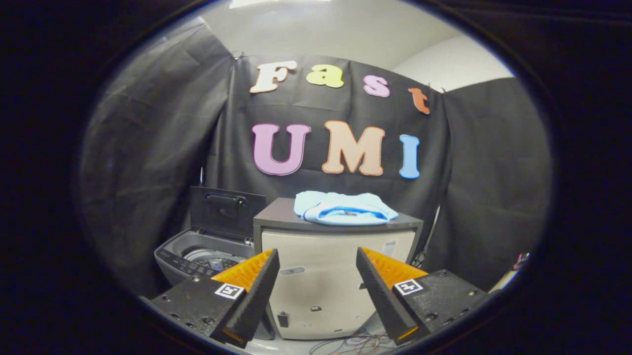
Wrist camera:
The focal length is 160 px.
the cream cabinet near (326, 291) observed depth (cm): 29.1
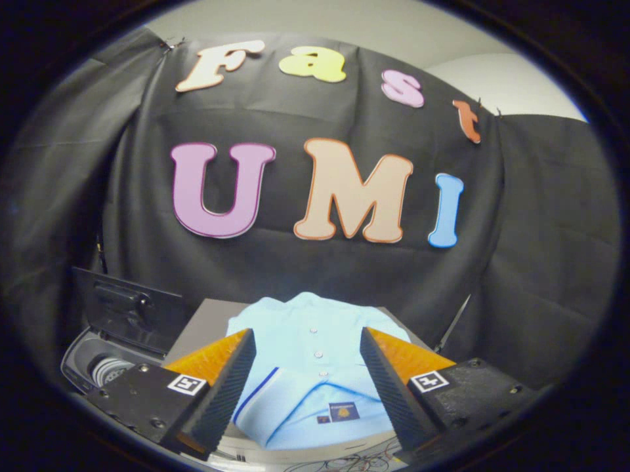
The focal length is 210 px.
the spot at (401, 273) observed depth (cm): 66.4
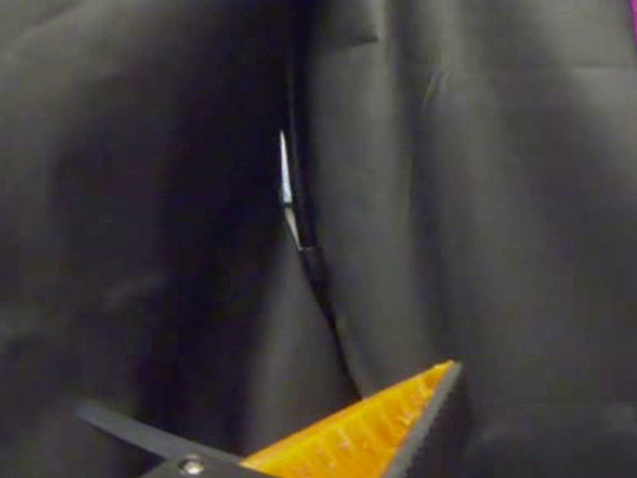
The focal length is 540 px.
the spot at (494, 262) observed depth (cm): 41.1
